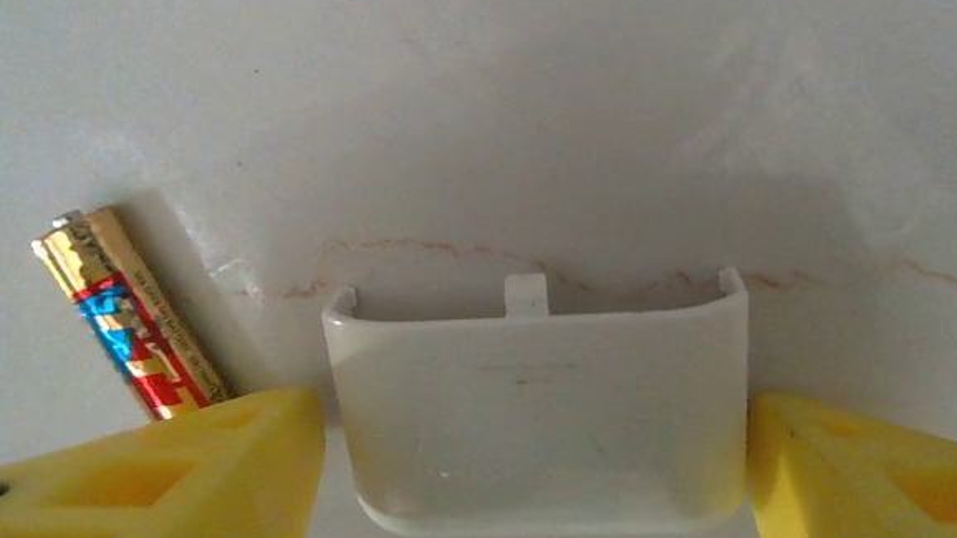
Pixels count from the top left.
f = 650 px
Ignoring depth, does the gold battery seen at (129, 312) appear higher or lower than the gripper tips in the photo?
higher

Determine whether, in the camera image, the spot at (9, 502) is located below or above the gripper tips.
below

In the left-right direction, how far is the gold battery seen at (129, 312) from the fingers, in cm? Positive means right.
-5.5

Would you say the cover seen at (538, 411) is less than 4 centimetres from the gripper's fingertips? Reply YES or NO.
YES

